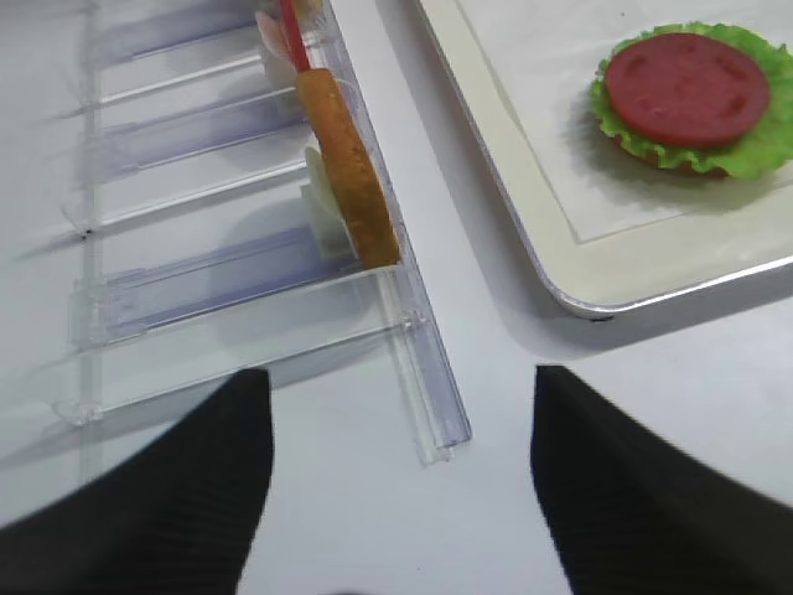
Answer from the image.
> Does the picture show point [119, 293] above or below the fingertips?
Above.
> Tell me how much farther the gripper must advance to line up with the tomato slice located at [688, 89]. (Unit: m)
Approximately 0.233 m.
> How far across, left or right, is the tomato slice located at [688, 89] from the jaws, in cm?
Right: 15.5 cm.
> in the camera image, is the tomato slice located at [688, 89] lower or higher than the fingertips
Higher.
